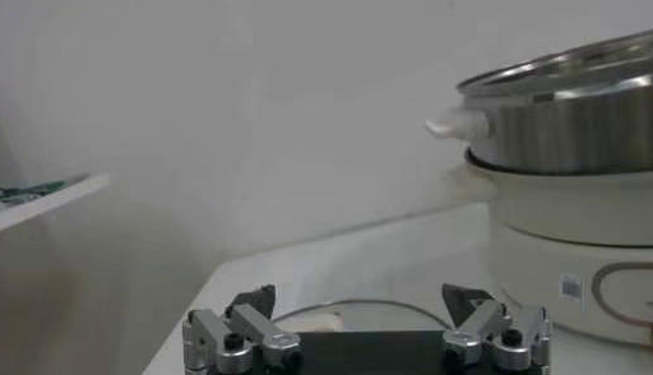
As the crow flies, the steamer at 615,121 to pixel 162,83 is 65.0cm.
Looking at the steamer at 615,121 and pixel 28,107, what sits nearer the lens is the steamer at 615,121.
Checking pixel 162,83 against pixel 615,294, the one with less depth is pixel 615,294.
Pixel 620,322 lies at roughly 30.5cm from the camera.
The depth of pixel 373,1 is 65.1cm.
Going straight from pixel 620,322 to pixel 652,176 covers 11.7cm.
